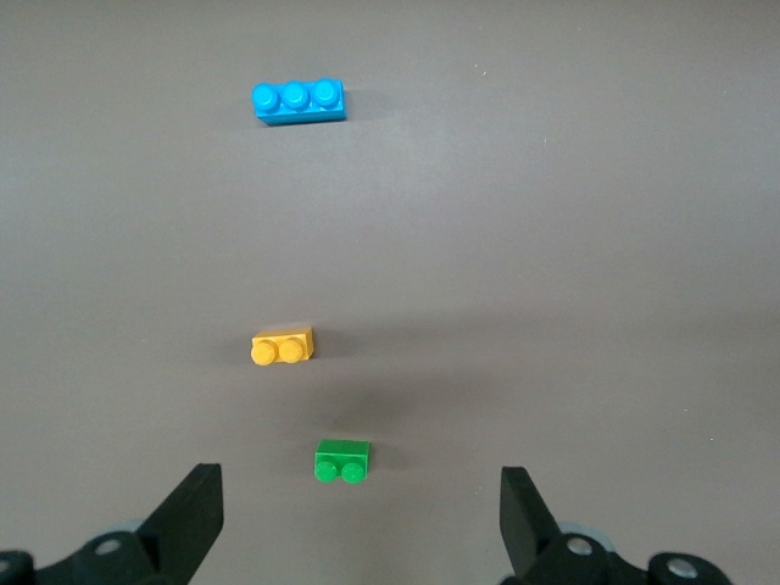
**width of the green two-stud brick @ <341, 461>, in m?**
0.045 m

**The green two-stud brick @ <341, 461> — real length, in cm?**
6.4 cm

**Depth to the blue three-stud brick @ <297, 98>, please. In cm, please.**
49.6 cm

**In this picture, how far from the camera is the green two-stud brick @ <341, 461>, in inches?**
22.2 in

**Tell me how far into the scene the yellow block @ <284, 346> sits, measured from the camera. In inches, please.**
21.1 in

